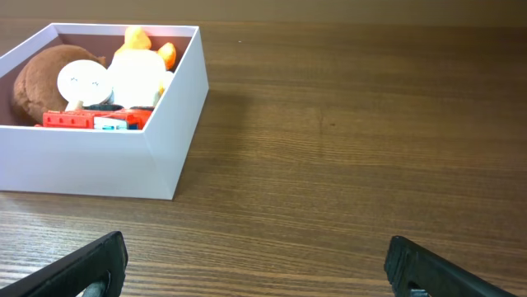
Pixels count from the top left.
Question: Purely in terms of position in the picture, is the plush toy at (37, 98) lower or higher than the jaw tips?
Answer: higher

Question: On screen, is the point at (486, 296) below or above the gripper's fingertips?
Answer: below

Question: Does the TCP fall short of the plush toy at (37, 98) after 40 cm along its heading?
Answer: no

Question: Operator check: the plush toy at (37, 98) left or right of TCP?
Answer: left

